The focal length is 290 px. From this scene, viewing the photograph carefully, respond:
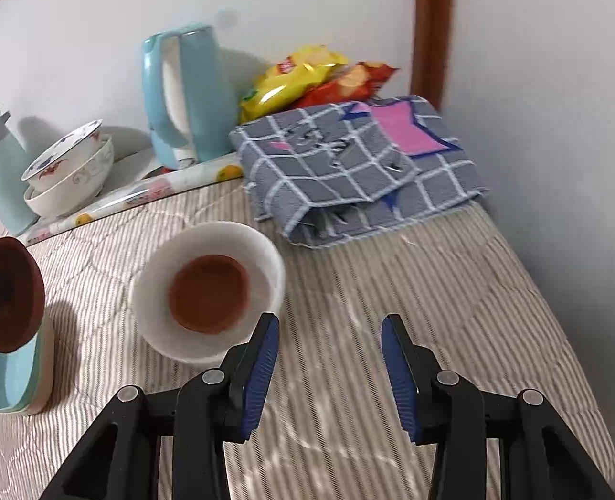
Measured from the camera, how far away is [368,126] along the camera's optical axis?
1.065ft

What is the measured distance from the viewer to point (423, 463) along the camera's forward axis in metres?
0.159

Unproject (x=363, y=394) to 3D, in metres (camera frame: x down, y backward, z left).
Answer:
(0.109, -0.200, -0.041)

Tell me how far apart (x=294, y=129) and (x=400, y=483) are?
365 millimetres

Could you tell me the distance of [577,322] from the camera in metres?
0.269

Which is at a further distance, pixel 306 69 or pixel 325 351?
pixel 306 69

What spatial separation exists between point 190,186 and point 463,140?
0.477 metres

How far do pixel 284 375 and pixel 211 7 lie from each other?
530 mm

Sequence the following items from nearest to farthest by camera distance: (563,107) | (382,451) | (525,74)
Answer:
(382,451), (563,107), (525,74)

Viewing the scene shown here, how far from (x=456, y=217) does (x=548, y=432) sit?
29.7 cm

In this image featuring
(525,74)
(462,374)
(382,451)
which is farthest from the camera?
(525,74)

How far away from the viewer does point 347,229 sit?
295 mm

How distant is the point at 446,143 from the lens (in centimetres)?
31.9

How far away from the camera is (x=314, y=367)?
21.8cm

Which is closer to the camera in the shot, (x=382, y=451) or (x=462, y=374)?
(x=382, y=451)

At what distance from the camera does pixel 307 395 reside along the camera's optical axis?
20.5 centimetres

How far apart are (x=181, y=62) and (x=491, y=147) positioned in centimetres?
48.3

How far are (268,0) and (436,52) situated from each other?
0.323 meters

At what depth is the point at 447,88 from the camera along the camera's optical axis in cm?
46.4

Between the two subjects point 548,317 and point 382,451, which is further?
point 548,317

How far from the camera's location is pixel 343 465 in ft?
0.547

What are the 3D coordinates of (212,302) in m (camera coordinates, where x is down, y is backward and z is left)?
(0.041, -0.224, 0.076)

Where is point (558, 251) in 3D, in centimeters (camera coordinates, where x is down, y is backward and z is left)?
(0.3, -29.9, -34.8)
